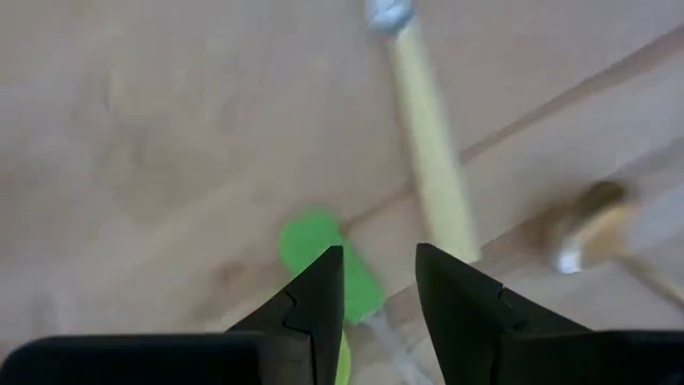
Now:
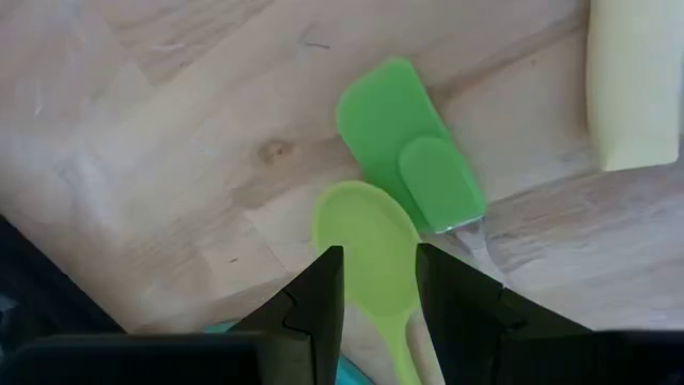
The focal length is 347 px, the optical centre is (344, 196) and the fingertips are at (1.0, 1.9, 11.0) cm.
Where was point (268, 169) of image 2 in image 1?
[225, 286]
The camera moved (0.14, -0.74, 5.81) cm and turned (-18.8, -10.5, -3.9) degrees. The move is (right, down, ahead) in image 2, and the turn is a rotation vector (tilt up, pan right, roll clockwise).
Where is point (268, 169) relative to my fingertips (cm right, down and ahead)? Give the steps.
In image 1: (225, 286)
Lens distortion: small
Without the rotation = (225, 286) rotated by (18.8, 10.5, 3.9) degrees = (293, 163)
Parallax in x = 293 - 268 = 25 px
Pixels from centre = 293 - 344 = -51 px
Depth = (focal length * move right - pixels from centre * move ahead) / parallax = (347 * 0.14 - (-51) * 5.81) / 25 = (48.58 - (-296.31)) / 25 = 344.89 / 25 = 13.8 cm
Right of the camera = (x - centre x) * depth / focal length = (268 - 344) * 13.8 / 347 = -3.0 cm
Down from the camera = (y - centre y) * depth / focal length = (169 - 196) * 13.8 / 347 = -1.1 cm
Offset = (right, down, depth) - fingertips = (-3.0, -1.1, 13.8) - (1.0, 1.9, 11.0) = (-4.0, -3.0, 2.8) cm
Between the fingers? no
